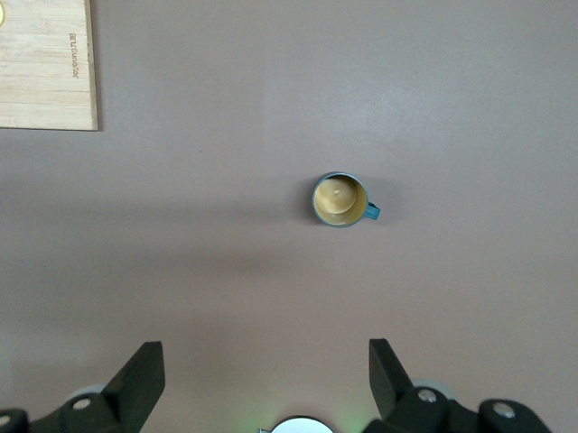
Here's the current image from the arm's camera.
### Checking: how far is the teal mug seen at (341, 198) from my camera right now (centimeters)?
Somewhere near 61.2 cm.

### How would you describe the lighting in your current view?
The lighting is soft and rather dim, with faint shadows and a gentle sheen on the surface.

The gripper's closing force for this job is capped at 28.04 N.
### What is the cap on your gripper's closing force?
28.04 N

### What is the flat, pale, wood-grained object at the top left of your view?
A wooden board

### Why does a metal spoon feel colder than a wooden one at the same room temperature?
Metal conducts heat away from your skin faster than wood does.

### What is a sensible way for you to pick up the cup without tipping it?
Grip it gently by its handle or opposite sides and keep it upright as you lift.

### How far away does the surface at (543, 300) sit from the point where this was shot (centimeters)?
The depth is 62.3 cm.

